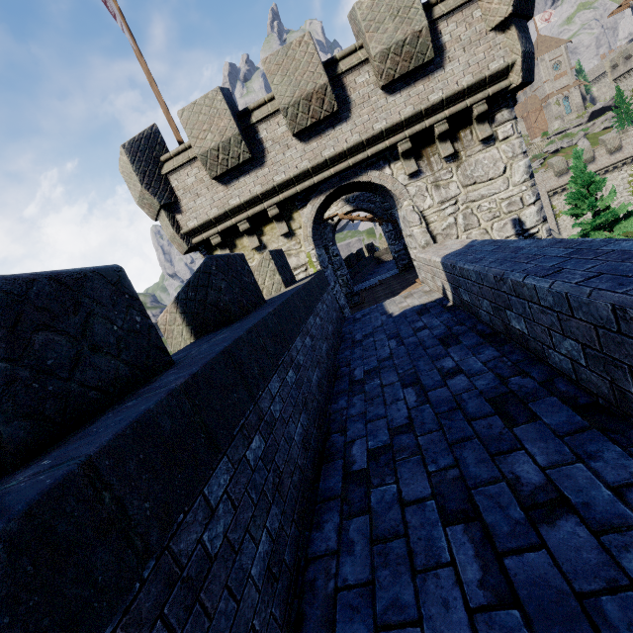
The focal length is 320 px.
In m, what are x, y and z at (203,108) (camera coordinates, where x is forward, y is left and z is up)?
(8.26, 2.95, 5.43)

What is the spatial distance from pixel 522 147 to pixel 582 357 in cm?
828

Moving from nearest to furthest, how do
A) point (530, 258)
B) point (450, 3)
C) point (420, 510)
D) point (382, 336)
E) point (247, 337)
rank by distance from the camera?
point (420, 510)
point (247, 337)
point (530, 258)
point (382, 336)
point (450, 3)

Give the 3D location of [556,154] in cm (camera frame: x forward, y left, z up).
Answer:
(6712, -5087, 3430)

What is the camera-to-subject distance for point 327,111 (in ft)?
26.6

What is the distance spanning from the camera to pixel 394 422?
3.61 meters

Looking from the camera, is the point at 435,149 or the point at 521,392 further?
the point at 435,149

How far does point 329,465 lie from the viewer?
335 centimetres

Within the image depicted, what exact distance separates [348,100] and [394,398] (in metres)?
7.88

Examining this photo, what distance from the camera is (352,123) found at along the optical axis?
27.5ft

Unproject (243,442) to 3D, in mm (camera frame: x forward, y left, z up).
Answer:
(2303, 529, -917)

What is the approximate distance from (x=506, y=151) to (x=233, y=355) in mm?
9495

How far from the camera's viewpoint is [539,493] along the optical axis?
215 centimetres

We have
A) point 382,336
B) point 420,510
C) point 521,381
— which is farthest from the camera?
point 382,336

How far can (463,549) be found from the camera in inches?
79.2

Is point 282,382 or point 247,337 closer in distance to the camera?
point 247,337

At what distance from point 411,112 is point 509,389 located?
7655 millimetres

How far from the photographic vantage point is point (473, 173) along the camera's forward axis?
8.70 m

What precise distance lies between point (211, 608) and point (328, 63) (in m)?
10.4

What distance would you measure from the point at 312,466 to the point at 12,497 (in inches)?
100

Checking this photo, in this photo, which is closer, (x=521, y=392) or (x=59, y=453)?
(x=59, y=453)

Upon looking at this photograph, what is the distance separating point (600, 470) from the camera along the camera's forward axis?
210 cm

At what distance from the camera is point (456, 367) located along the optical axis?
420 centimetres
